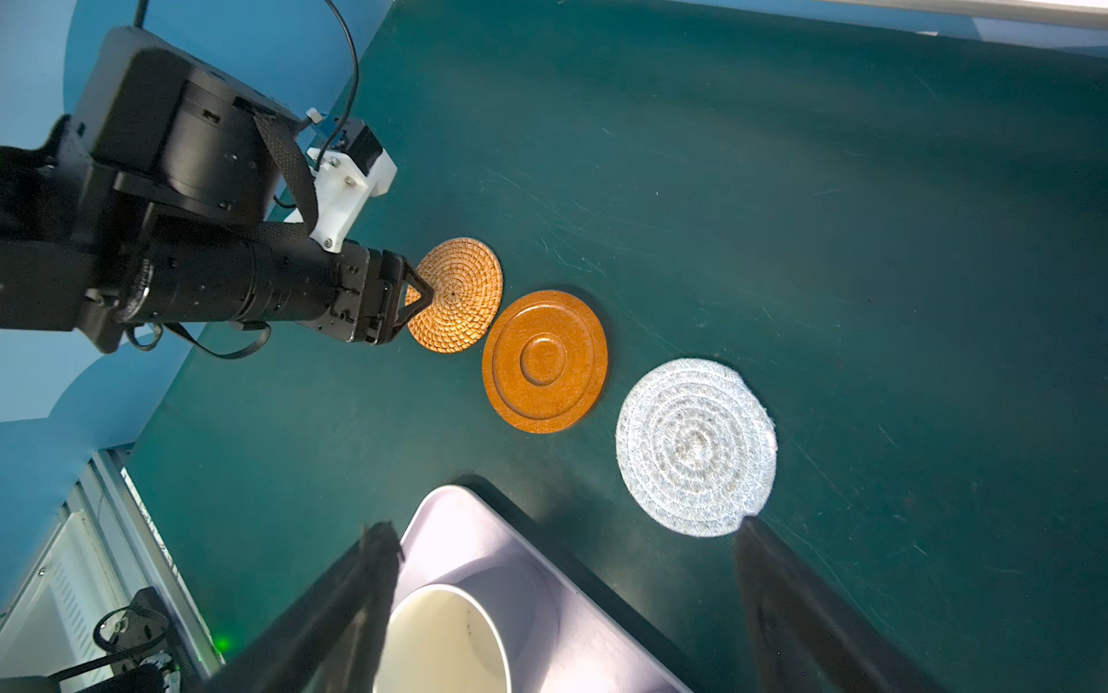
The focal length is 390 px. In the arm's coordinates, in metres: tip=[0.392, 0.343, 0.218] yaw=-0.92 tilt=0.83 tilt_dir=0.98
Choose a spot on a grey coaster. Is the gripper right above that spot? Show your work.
Grey coaster: pixel (694, 431)
Where the gripper would land: (648, 484)
Offset right in the picture ≈ 0.033 m
Offset up in the picture ≈ 0.032 m
Picture right, in the arm's axes = (cos(yaw), sin(yaw)) = (cos(-0.92), sin(-0.92)) = (0.606, -0.796)
Picture up, in the arm's axes = (-sin(yaw), cos(yaw)) = (0.796, 0.606)
Move = offset right * picture right + offset up * picture up = 0.033 * (0.606, -0.796) + 0.032 * (0.796, 0.606) = (0.045, -0.007) m
Target = tip + move = (0.392, 0.343) + (0.045, -0.007) = (0.437, 0.336) m
Distance to move = sqrt(0.045^2 + (-0.007)^2) = 0.046 m
Lined up (within 0.02 m)? 0.046 >= 0.02, so no
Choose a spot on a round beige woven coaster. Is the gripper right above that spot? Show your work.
Round beige woven coaster: pixel (459, 268)
Where the gripper would land: (648, 484)
Offset right in the picture ≈ -0.165 m
Offset up in the picture ≈ 0.179 m
Picture right, in the arm's axes = (cos(yaw), sin(yaw)) = (cos(-0.92), sin(-0.92)) = (0.606, -0.796)
Picture up, in the arm's axes = (-sin(yaw), cos(yaw)) = (0.796, 0.606)
Move = offset right * picture right + offset up * picture up = -0.165 * (0.606, -0.796) + 0.179 * (0.796, 0.606) = (0.042, 0.240) m
Target = tip + move = (0.392, 0.343) + (0.042, 0.240) = (0.434, 0.583) m
Distance to move = sqrt(0.042^2 + 0.240^2) = 0.244 m
Lined up (within 0.02 m)? 0.244 >= 0.02, so no
